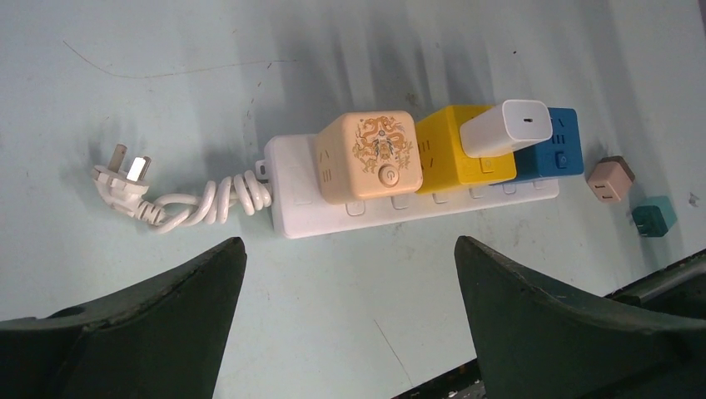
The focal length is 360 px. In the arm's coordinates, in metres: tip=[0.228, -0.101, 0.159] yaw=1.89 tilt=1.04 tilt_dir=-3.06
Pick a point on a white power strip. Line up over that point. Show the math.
White power strip: pixel (305, 216)
Spot straight below the gripper: (280, 241)
Gap right in the picture ≈ 0.012 m
Gap up in the picture ≈ 0.018 m
Picture right, in the arm's axes = (cos(yaw), sin(yaw)) = (cos(1.89), sin(1.89)) = (-0.314, 0.949)
Picture up, in the arm's axes = (-sin(yaw), cos(yaw)) = (-0.949, -0.314)
Move = gap right * picture right + gap up * picture up = 0.012 * (-0.314, 0.949) + 0.018 * (-0.949, -0.314) = (-0.021, 0.006) m
Target = tip + move = (0.228, -0.101) + (-0.021, 0.006) = (0.207, -0.095) m
Distance to move = sqrt((-0.021)^2 + 0.006^2) = 0.022 m
Already lined up (within 0.02 m)? 0.022 >= 0.02, so no
